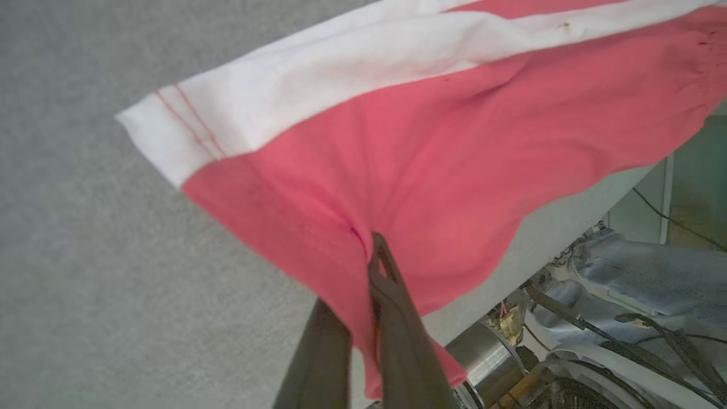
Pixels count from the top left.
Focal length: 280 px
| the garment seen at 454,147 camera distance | 5.2 inches. |
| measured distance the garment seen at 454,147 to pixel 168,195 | 4.9 inches. |
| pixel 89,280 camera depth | 4.2 inches. |
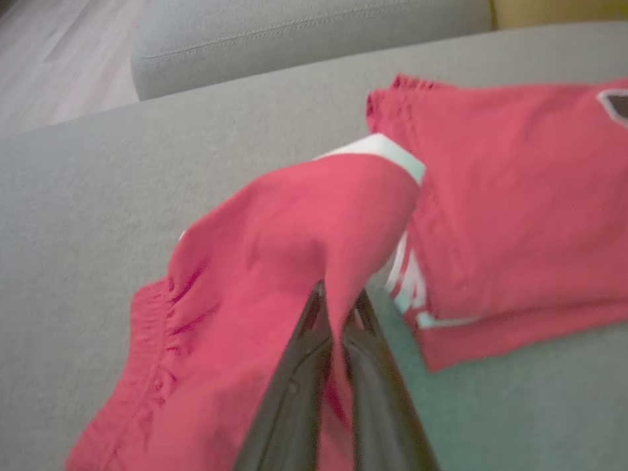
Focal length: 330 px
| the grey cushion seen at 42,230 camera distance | 11.0 inches. |
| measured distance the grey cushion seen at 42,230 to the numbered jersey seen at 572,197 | 14.7 inches. |
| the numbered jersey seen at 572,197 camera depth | 6.0 inches. |
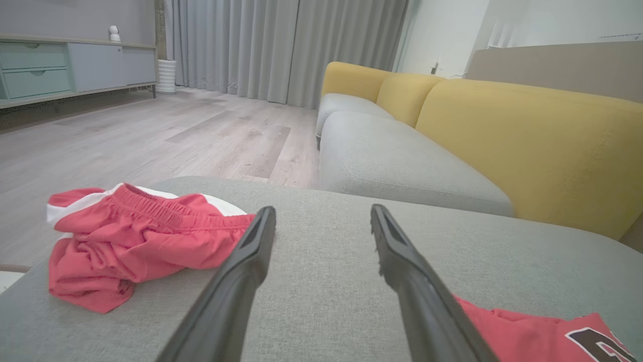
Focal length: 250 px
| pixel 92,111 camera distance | 71.9 inches. |
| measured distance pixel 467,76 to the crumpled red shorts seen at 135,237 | 81.7 inches. |
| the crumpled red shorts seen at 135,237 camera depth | 8.4 inches. |
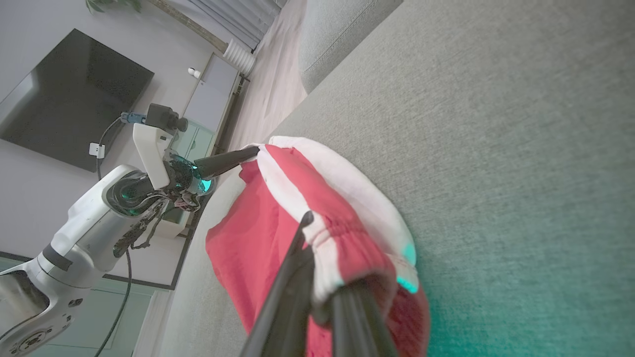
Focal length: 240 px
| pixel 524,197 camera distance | 3.7 inches. |
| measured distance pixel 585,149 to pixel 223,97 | 116.1 inches. |
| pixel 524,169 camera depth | 3.9 inches. |
